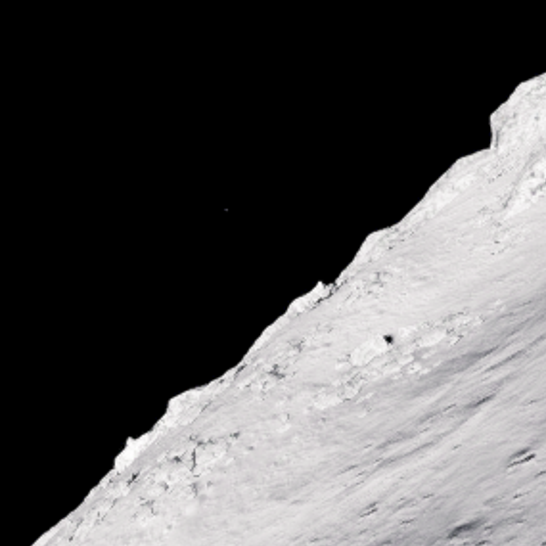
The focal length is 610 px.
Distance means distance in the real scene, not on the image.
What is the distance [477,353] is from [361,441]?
6983mm

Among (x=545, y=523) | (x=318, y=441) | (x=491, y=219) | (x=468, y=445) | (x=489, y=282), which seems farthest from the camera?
(x=491, y=219)

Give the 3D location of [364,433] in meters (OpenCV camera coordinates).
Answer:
(4.35, 7.54, 30.08)

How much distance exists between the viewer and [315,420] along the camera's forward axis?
34955 mm

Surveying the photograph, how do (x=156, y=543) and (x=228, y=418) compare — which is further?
(x=228, y=418)

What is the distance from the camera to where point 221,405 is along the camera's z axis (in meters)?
47.6

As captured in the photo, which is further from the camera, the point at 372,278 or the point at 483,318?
the point at 372,278

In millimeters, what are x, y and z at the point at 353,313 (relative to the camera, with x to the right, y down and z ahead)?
(6280, 2998, 48673)

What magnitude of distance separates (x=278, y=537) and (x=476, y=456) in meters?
10.5

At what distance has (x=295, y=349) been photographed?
47.0m

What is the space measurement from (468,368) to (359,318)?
59.4 feet

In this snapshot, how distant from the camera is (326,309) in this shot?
53.5 meters

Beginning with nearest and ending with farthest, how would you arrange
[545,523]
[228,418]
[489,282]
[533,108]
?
[545,523], [489,282], [228,418], [533,108]

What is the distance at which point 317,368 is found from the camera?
4216 cm

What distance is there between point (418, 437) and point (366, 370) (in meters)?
11.8

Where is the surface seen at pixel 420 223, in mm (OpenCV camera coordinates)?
(15452, -5403, 64525)

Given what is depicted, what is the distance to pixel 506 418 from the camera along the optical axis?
66.2 ft

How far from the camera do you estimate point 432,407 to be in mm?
27513

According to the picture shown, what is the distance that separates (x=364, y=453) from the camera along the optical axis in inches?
1102

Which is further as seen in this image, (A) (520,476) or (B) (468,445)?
(B) (468,445)

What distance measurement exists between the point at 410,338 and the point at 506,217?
54.7ft

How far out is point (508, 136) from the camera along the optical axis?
214ft

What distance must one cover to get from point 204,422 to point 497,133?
48.5m
